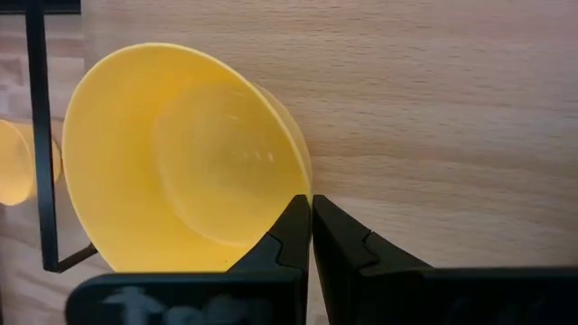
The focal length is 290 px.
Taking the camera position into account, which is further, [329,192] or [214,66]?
[329,192]

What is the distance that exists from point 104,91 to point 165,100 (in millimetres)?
27

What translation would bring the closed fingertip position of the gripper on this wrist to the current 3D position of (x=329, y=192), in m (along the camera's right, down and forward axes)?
(0.011, -0.003, 0.045)

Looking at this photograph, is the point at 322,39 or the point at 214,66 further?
the point at 322,39

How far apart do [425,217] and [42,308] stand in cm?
63.4

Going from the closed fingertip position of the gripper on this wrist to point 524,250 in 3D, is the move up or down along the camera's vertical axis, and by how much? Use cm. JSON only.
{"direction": "down", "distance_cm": 2.1}

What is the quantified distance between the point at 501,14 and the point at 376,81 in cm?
5.5

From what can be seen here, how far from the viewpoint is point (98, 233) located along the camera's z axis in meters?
0.134

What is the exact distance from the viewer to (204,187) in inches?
6.23

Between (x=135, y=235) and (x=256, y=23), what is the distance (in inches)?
4.83

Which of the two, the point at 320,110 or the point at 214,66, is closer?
the point at 214,66

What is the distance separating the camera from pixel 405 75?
0.134m

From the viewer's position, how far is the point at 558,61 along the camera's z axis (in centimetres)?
11.6

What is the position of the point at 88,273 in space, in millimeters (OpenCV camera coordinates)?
(-306, 170, 446)

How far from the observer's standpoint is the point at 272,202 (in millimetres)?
153

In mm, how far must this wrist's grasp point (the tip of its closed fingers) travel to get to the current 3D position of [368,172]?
49

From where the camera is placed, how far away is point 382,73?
0.137m

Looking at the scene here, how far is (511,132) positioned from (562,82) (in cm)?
2.5

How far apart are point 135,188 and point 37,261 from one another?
19.33 inches

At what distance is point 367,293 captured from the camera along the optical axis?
55 mm

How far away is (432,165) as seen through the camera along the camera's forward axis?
0.137 meters

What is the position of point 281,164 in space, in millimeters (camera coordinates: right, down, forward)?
(-4, 1, 149)

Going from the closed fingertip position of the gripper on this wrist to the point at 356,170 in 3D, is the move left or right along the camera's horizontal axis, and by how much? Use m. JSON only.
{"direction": "right", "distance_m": 0.023}

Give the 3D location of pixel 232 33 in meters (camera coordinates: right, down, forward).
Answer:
(-0.030, -0.069, 0.156)

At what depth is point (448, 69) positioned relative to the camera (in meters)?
0.129
